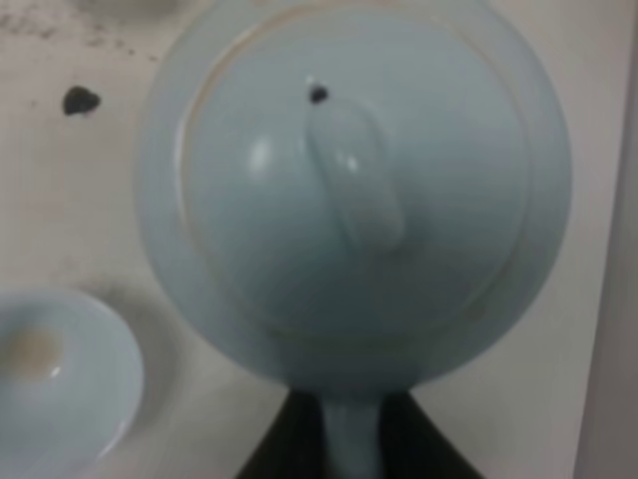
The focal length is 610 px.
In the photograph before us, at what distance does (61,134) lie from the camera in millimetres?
206

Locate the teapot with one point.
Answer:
(353,191)

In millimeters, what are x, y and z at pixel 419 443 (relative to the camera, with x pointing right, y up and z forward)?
(15, -30, 92)

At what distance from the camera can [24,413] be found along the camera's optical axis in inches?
7.68

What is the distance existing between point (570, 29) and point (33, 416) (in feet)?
0.955

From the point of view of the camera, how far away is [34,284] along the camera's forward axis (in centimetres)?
20.7

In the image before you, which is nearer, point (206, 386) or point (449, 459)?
point (449, 459)

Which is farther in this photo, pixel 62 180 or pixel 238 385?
pixel 238 385

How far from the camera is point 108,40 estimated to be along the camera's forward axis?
20.9 centimetres

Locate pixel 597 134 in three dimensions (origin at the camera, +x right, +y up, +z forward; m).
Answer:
(0.145, 0.056, 0.322)

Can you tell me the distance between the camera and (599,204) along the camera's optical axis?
0.328 meters

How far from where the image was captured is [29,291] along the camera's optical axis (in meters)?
0.179

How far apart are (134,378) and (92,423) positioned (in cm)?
2.0

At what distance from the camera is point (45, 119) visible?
20.3cm

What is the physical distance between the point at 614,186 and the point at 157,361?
25.5 cm

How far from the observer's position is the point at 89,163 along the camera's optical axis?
0.210 m

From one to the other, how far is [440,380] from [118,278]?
0.158 m
